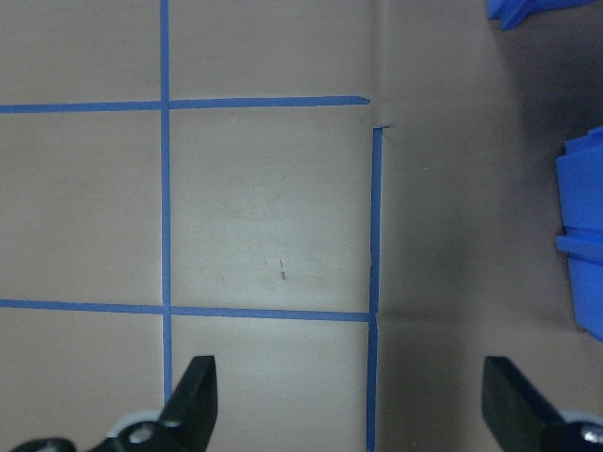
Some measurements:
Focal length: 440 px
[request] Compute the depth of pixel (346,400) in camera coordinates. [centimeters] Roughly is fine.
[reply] 49 cm
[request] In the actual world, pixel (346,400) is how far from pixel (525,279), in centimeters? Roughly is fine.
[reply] 23 cm
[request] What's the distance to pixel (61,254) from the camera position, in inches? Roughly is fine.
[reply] 21 in
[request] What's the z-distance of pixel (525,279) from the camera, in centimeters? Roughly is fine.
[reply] 46 cm
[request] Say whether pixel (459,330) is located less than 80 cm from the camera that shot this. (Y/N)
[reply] Y
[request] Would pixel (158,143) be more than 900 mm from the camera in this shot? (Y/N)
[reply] N
